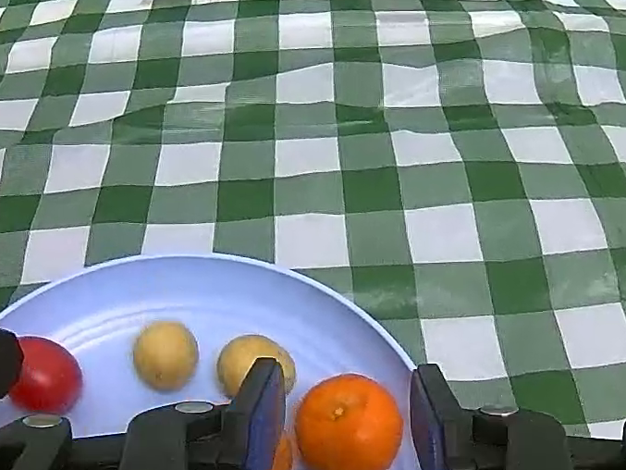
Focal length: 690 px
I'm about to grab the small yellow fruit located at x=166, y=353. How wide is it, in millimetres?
Best guess: 26 millimetres.
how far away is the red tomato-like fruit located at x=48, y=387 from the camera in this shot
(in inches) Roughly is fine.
Maybe 9 inches.
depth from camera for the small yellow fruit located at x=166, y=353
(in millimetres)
250 millimetres, roughly.
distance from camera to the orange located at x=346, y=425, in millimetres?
221 millimetres from the camera.
